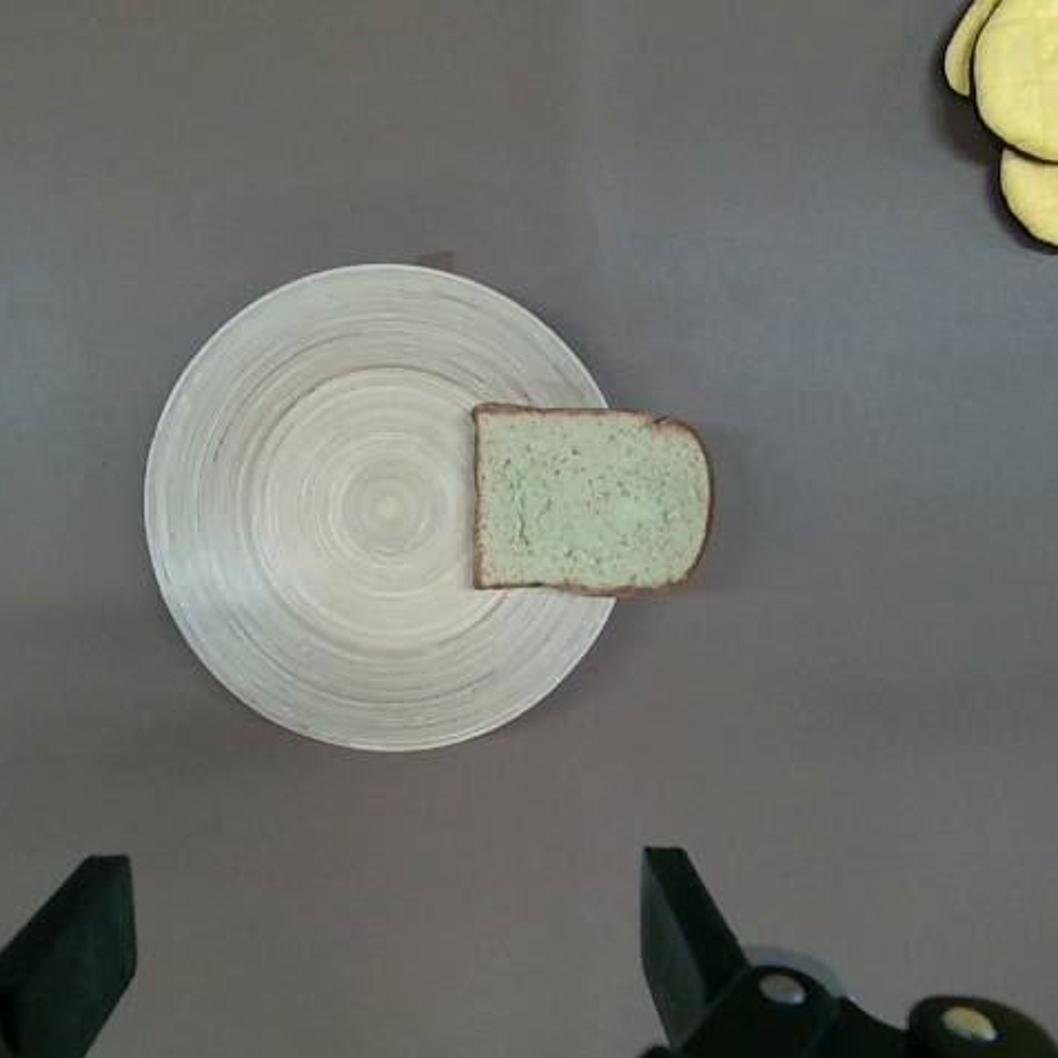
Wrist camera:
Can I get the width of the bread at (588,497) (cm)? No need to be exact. About 14 centimetres
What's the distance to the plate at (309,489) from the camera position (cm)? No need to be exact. About 56 centimetres
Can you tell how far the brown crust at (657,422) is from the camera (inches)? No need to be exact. About 19 inches
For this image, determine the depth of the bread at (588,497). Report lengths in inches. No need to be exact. About 20 inches
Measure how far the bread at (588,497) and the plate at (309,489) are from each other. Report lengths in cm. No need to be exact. About 18 centimetres
